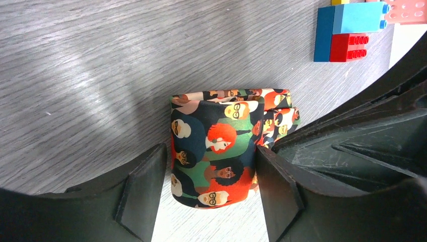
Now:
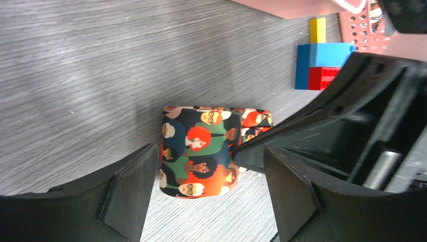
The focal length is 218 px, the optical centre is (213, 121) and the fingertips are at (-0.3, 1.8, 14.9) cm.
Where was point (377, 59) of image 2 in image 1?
out of view
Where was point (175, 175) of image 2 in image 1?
[194, 183]
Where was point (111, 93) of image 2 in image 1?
[98, 84]
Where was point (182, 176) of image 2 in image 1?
[202, 184]
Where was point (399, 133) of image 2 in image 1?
out of view
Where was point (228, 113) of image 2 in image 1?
[255, 103]
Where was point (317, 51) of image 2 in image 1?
[343, 14]
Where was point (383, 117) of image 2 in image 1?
out of view
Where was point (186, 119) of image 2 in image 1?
[205, 114]
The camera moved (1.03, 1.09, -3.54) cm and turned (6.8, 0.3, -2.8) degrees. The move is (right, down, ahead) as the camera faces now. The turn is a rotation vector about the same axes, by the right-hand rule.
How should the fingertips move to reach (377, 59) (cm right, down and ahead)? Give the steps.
In image 1: out of view, so can't triangulate
Depth by eye ≈ 13.3 cm
Right of the camera ≈ 10.2 cm
Down from the camera ≈ -3.8 cm
Offset = (right, down, depth) - fingertips = (10.2, -3.8, 13.3) - (-0.3, 1.8, 14.9) = (10.5, -5.6, -1.6) cm
Between the fingers? no
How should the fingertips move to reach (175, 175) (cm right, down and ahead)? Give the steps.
In image 1: (194, 183)
Lens distortion: small
Corrected for the turn = (194, 183) rotated by (-6.8, -0.3, 2.8) degrees = (188, 211)
Shift in y = 211 - 175 = 36 px
Pixels from centre = 211 - 121 = 90 px
Depth = (focal length × move down - pixels from centre × move ahead) / shift = (218 × 1.09 - 90 × (-3.54)) / 36 = (237.62 - (-318.6)) / 36 = 556.22 / 36 = 15.5 cm
Right of the camera = (x - centre x) × depth / focal length = (175 - 213) × 15.5 / 218 = -2.7 cm
Down from the camera = (y - centre y) × depth / focal length = (175 - 121) × 15.5 / 218 = 3.8 cm
Offset = (right, down, depth) - fingertips = (-2.7, 3.8, 15.5) - (-0.3, 1.8, 14.9) = (-2.4, 2.0, 0.6) cm
Between the fingers? maybe
